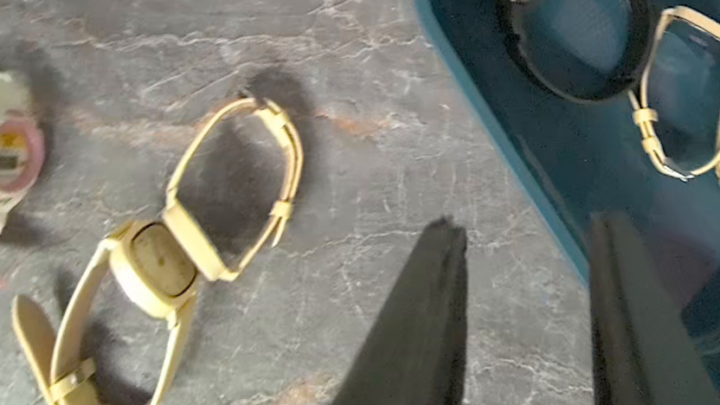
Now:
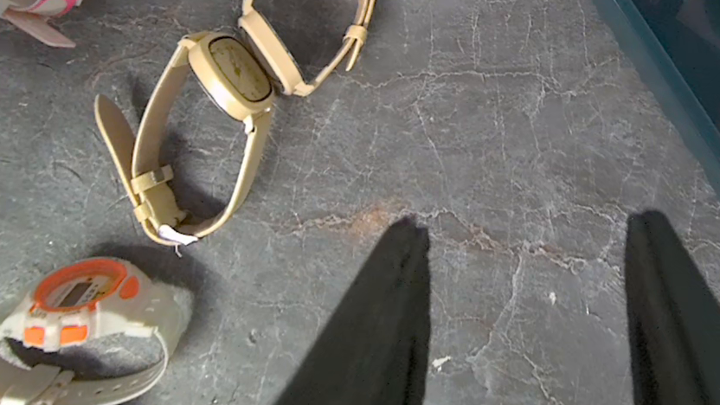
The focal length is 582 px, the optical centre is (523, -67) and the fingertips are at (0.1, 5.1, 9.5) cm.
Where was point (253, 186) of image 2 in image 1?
[177, 376]
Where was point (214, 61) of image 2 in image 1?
[135, 258]
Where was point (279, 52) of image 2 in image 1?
[201, 244]
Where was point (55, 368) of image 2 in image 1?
out of view
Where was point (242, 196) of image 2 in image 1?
[165, 392]
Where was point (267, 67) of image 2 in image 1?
[190, 259]
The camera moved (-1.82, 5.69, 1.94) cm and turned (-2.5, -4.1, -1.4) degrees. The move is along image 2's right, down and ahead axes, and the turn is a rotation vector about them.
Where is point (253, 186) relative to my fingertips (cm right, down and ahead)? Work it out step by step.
Match in image 1: (177, 376)
Lens distortion: small, but non-square pixels can throw off triangulation
Estimated depth ≈ 23.0 cm
Right of the camera ≈ -10.7 cm
Down from the camera ≈ 9.3 cm
From the fingertips = (right, down, depth) − fingertips = (-10.7, 9.3, 23.0) − (0.1, 5.1, 9.5) = (-10.8, 4.2, 13.5) cm
Would the fingertips close on that exact spot? no
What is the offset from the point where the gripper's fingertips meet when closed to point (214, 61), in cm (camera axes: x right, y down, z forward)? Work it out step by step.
Match in image 1: (135, 258)
Lens distortion: small, but non-square pixels can throw off triangulation
Estimated depth ≈ 20.8 cm
Right of the camera ≈ -11.1 cm
Down from the camera ≈ 4.3 cm
From the fingertips = (right, down, depth) − fingertips = (-11.1, 4.3, 20.8) − (0.1, 5.1, 9.5) = (-11.2, -0.8, 11.3) cm
Would the fingertips close on that exact spot? no
